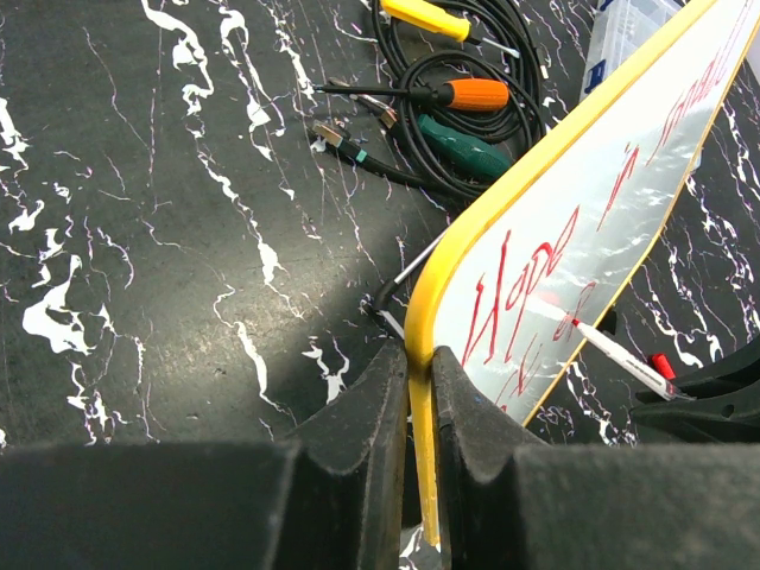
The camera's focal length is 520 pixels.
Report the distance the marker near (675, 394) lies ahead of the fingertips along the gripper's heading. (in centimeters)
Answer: 8
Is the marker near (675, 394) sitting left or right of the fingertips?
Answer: right
